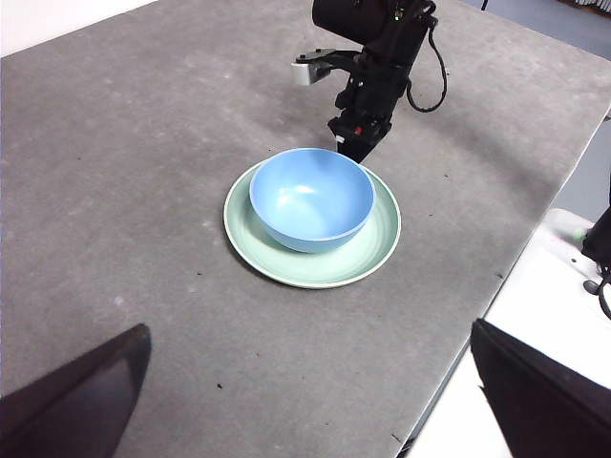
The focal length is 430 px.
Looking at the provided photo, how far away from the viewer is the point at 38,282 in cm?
43.6

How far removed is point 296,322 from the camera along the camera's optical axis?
0.43 m

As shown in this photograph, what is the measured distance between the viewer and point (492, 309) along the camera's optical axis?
459mm

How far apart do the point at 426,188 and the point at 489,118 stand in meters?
0.20

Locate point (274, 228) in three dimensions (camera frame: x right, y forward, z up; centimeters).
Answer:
(-4.0, 45.0, 0.1)

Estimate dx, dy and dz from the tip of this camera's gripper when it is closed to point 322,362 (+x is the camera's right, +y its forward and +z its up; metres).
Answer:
(0.008, 0.285, -0.095)

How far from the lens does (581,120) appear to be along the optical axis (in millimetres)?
696

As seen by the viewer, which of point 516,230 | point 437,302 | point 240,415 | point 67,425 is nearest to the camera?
point 67,425

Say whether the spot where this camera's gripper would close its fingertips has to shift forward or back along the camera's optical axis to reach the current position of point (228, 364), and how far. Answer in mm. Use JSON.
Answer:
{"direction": "forward", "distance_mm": 276}

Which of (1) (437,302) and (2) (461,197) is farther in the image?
(2) (461,197)

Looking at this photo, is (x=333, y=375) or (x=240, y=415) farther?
(x=333, y=375)

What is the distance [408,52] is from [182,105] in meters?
0.35

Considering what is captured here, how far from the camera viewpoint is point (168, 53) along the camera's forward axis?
0.72 m

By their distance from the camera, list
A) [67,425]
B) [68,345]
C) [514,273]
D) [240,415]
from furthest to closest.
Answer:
[514,273]
[68,345]
[240,415]
[67,425]

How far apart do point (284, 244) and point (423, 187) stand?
215mm

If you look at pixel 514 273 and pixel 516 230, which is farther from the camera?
pixel 516 230

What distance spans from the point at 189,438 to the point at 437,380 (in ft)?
0.74

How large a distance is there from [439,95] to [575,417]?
2.284 ft

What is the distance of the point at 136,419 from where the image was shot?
1.192 feet

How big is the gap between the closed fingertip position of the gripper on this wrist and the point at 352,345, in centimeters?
31.1

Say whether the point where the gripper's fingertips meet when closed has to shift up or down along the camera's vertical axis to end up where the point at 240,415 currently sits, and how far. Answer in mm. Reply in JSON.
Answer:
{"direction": "down", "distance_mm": 130}

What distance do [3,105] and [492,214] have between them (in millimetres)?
676

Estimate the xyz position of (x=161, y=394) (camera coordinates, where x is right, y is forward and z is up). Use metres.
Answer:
(-0.131, 0.378, -0.143)

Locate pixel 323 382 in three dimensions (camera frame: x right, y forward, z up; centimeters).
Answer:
(0.9, 39.6, -13.9)

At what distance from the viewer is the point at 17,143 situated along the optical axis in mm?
559

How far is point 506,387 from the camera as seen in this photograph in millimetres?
102

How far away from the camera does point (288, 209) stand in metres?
0.52
